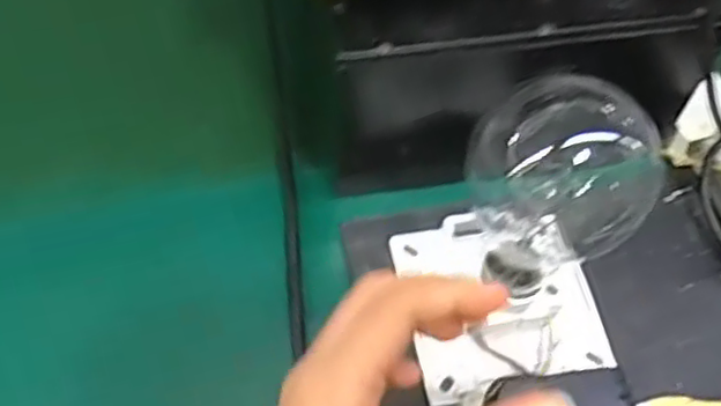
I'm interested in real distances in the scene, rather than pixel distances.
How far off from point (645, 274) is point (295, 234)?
0.175 m

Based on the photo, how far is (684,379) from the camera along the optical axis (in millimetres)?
346

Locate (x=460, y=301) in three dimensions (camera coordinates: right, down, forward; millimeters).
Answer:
(33, 32, 248)

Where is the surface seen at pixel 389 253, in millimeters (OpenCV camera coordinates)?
(15, 26, 377)

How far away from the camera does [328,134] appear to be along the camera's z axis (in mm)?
415

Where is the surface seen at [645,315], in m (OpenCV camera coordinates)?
(0.137, 0.054, 0.364)

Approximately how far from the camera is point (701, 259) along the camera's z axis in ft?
1.249

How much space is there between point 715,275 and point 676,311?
0.030m

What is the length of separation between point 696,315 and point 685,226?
4.9 cm

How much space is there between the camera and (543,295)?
34.2cm

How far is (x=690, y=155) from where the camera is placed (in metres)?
0.404

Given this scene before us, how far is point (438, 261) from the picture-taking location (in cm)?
37.1

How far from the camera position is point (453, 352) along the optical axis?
0.345 m

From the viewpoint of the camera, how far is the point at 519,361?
342mm

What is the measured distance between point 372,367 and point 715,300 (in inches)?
8.74

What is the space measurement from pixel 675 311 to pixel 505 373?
3.72 inches

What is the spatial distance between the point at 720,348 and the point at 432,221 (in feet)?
0.485

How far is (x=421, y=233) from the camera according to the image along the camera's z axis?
0.379m
